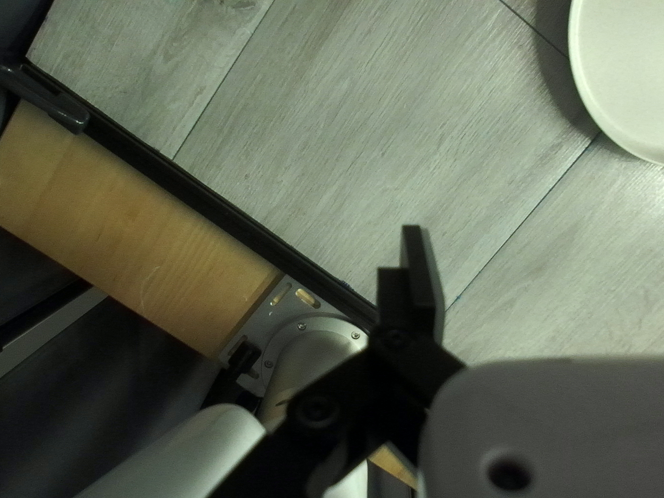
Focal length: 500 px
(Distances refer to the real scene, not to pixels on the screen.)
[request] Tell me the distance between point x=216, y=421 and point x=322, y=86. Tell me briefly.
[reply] Roughly 31.5 cm.
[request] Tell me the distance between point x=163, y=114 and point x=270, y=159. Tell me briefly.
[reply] Roughly 10.4 cm.
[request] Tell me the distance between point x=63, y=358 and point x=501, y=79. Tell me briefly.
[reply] Roughly 55.7 cm.
